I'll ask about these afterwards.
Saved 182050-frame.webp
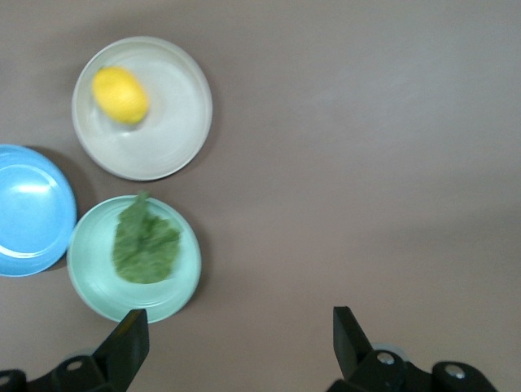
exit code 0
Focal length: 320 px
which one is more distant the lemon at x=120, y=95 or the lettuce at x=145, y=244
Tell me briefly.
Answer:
The more distant is the lettuce.
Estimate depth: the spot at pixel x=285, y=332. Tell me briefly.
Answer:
Roughly 49.9 cm.
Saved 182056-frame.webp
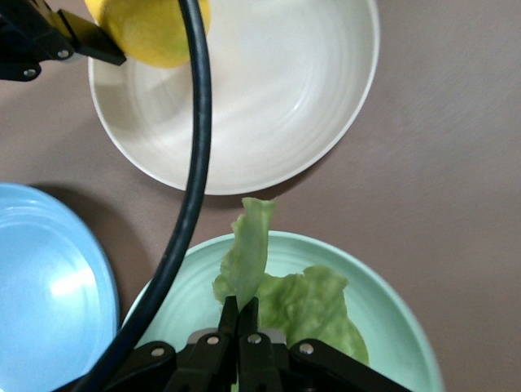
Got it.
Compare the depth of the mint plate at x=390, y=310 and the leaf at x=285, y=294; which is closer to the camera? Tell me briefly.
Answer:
The leaf is closest.
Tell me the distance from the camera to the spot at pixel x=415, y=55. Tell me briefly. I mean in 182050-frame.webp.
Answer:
Around 44.9 cm.
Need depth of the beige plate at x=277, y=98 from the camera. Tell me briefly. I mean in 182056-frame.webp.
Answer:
Depth: 22.2 cm.
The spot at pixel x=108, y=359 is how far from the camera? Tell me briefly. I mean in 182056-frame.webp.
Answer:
Depth: 9.1 cm.
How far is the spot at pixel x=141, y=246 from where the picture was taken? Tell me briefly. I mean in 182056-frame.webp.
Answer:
Somewhere near 23.9 cm.
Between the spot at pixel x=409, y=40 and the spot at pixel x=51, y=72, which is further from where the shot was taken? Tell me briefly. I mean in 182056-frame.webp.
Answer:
The spot at pixel x=51, y=72 is the farther one.
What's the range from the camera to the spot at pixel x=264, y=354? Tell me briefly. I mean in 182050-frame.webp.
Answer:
50.4 cm or so.
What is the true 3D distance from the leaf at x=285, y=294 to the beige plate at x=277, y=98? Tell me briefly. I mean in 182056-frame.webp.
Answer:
I'd say 13.3 cm.
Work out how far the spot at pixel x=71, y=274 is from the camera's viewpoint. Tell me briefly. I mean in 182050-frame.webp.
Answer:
It's roughly 45.5 cm from the lens.
